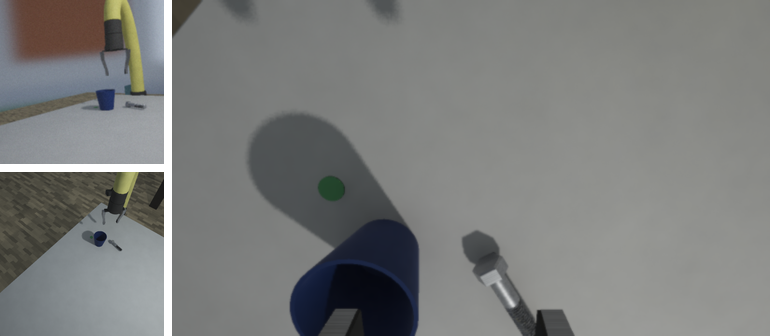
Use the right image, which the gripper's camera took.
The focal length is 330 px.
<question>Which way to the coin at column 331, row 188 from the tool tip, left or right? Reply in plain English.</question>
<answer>With respect to the fingers, the coin at column 331, row 188 is located on the left.</answer>
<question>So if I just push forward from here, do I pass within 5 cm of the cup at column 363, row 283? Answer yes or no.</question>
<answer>No</answer>
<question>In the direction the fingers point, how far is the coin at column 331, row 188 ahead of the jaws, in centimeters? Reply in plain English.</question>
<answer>Ignoring sideways offset, the coin at column 331, row 188 is ahead of the fingertips along the tool axis by 13.5 cm.</answer>
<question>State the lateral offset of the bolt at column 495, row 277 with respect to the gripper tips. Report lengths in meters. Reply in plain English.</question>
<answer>In the left-right direction, the bolt at column 495, row 277 is displaced from the claw by 0.029 m to the right.</answer>
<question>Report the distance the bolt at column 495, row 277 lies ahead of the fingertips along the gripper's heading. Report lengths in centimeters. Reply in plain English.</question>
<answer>Along the gripper's pointing direction, the bolt at column 495, row 277 lies ahead of the fingertips by 11.1 cm.</answer>
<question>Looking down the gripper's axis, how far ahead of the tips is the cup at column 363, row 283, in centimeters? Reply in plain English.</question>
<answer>In the gripper's forward direction, the gap from the tips to the cup at column 363, row 283 measures 12.0 cm.</answer>
